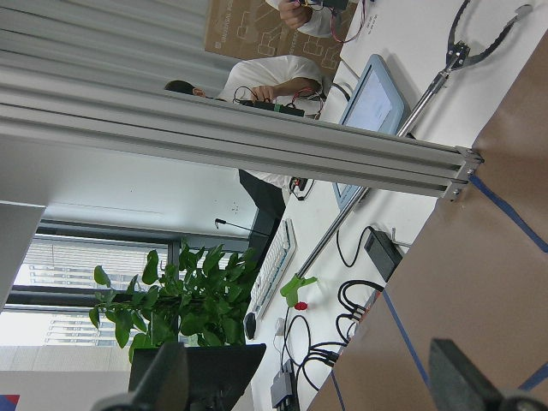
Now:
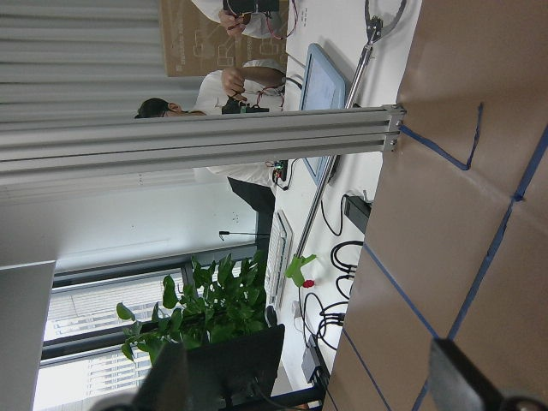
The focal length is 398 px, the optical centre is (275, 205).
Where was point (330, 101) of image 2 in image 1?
[381, 122]
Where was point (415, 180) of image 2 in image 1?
[473, 242]
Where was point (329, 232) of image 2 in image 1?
[339, 260]
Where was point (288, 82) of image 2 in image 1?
[333, 89]
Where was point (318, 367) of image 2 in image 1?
[289, 396]
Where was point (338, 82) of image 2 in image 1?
[396, 104]
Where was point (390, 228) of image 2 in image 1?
[422, 285]
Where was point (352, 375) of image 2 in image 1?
out of view
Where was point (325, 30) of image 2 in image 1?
[393, 43]
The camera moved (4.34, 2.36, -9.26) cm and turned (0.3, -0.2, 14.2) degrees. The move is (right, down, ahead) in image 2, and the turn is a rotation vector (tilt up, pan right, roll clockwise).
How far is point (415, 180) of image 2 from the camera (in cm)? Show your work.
In image 1: (473, 242)
Lens distortion: small
Without the rotation = (473, 242) rotated by (-0.3, 0.2, -14.2) degrees = (478, 194)
Disparity in x = 478 - 415 = 63 px
Pixels from centre = 478 - 275 = 203 px
Depth = (focal length · move right - pixels from centre · move ahead) / disparity = (398 · 4.34 - 203 · (-9.26)) / 63 = (1727.32 - (-1879.78)) / 63 = 3607.1 / 63 = 57.3 cm
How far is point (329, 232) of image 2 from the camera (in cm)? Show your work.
In image 1: (339, 260)
Lens distortion: small
Without the rotation = (339, 260) rotated by (-0.3, 0.2, -14.2) degrees = (352, 245)
Disparity in x = 352 - 329 = 23 px
Pixels from centre = 352 - 275 = 77 px
Depth = (focal length · move right - pixels from centre · move ahead) / disparity = (398 · 4.34 - 77 · (-9.26)) / 23 = (1727.32 - (-713.02)) / 23 = 2440.34 / 23 = 106.1 cm
